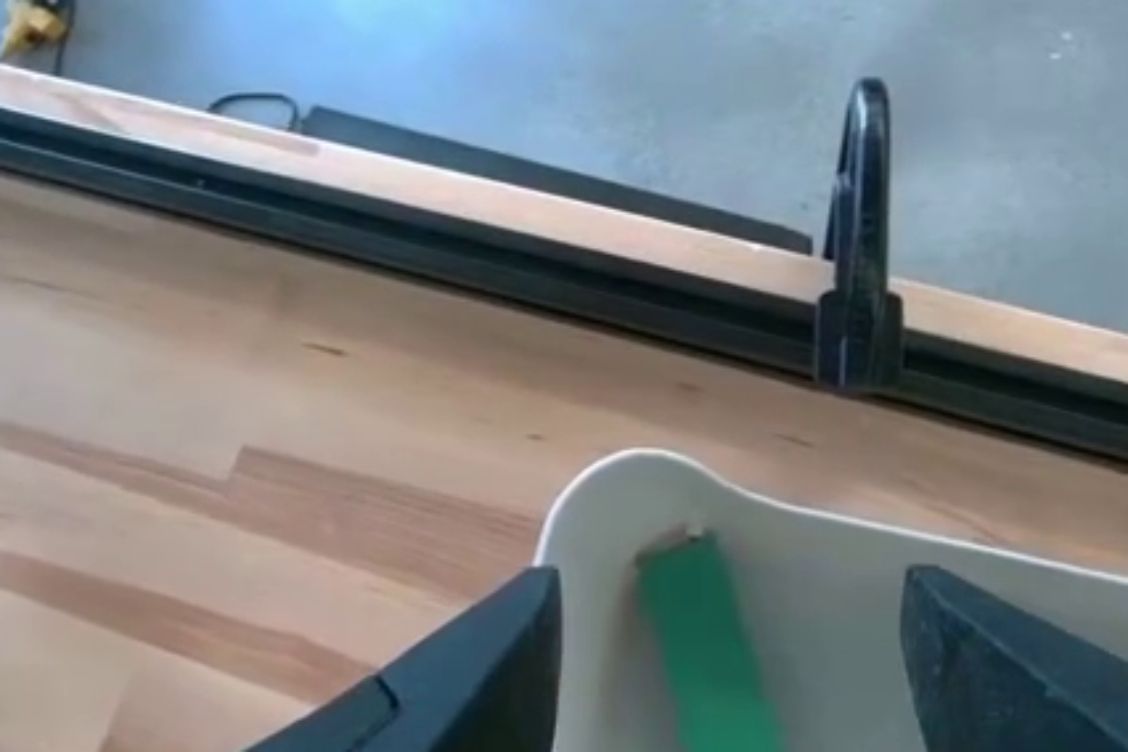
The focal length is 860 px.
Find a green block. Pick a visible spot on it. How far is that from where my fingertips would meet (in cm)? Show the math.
Where the fingertips would meet: at (742, 602), depth: about 10.9 cm
Green block: at (687, 597), depth: about 24.6 cm
Forward = object depth - fingertip depth = 24.6 - 10.9 = 13.7 cm
Right of the fingertips: about -0.3 cm
Down from the fingertips: about 2.2 cm
Straight-line distance = sqrt(forward^2 + right^2 + down^2) = sqrt(13.7^2 + (-0.3)^2 + 2.2^2) = 13.9 cm
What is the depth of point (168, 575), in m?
0.285
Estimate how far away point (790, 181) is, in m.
1.293
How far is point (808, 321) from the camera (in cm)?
26.7
